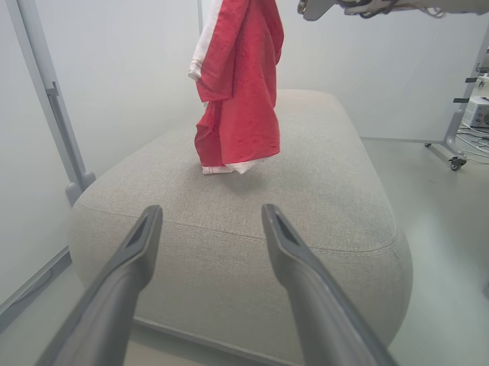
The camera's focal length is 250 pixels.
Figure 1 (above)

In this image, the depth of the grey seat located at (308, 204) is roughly 34.6 cm.
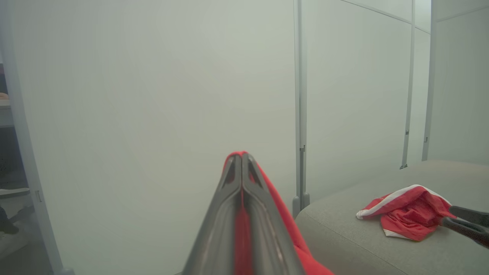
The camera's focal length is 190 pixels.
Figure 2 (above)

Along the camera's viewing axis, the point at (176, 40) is 58.3 cm out.
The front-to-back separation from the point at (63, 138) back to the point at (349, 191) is 20.9 cm.
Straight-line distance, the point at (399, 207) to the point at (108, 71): 83.9 cm.
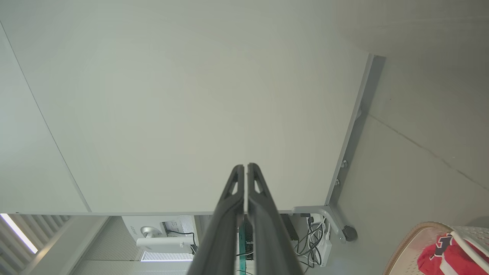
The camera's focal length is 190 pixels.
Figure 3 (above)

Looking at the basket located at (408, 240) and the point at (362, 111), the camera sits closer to the basket located at (408, 240).
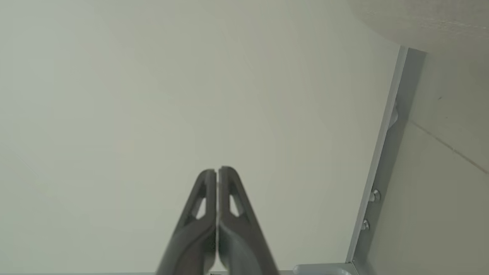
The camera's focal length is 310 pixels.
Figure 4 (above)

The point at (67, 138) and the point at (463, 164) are 80.8 cm apart.
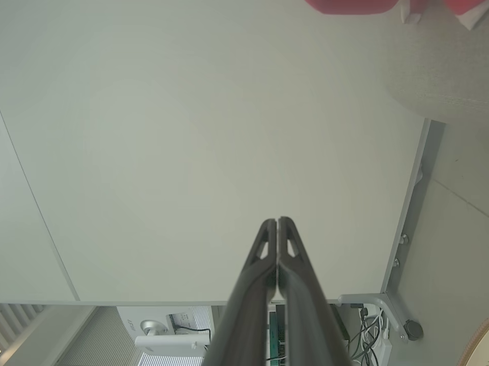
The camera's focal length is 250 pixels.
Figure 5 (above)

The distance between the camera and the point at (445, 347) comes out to 60.6 cm.
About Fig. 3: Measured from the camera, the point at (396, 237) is 55.6 cm away.
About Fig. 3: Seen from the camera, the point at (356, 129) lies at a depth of 75.5 cm.
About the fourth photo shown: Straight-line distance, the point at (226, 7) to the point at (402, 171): 56.7 cm.
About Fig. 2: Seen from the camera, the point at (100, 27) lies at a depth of 48.9 cm.
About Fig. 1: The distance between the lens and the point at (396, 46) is 108.5 cm.
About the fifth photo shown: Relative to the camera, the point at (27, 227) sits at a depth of 80.4 cm.
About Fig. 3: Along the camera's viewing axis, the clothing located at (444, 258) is 31.0 cm out.
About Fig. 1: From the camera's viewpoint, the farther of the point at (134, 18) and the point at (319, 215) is the point at (134, 18).
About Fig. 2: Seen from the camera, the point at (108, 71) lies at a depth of 51.1 cm.
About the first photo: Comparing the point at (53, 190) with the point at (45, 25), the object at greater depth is the point at (53, 190).
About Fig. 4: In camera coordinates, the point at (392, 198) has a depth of 84.7 cm.
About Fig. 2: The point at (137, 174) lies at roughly 57.9 cm from the camera.
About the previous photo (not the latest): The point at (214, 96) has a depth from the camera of 69.2 cm.
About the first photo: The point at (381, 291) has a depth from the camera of 30.5 cm.
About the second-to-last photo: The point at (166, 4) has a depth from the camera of 59.9 cm.
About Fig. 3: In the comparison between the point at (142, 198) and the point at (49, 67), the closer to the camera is the point at (49, 67).
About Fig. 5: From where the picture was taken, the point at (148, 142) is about 69.1 cm away.
